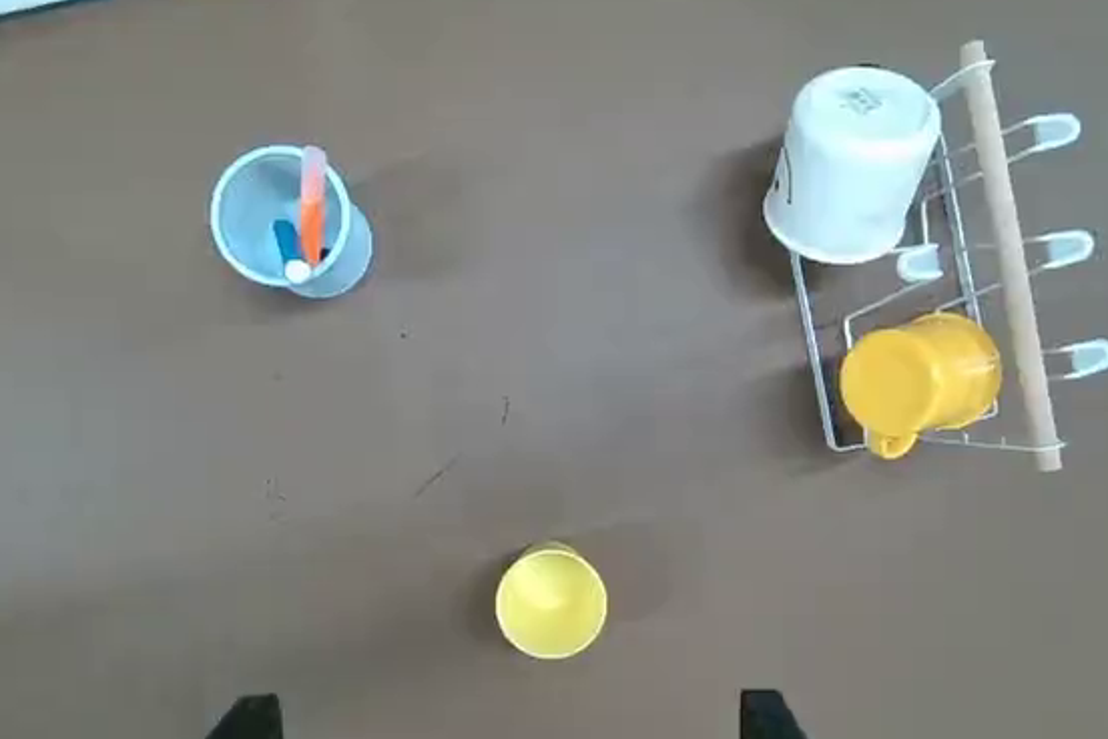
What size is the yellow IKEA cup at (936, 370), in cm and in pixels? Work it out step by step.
Real size ≈ 9.3 cm
Endpoints: (850, 411), (994, 343)
Size in the image = √((994 - 850)² + (411 - 343)²) = 159 px
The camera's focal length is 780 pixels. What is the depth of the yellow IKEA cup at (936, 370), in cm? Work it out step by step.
Distance = focal length × real size / size in the image = 780 × 9.3 / 159 = 45.6 cm
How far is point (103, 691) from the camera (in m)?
0.613
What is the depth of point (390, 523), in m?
0.611
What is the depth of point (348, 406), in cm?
60.6
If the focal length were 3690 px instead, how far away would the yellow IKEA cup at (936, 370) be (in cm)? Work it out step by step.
Distance = focal length × real size / size in the image = 3690 × 9.3 / 159 = 215.8 cm
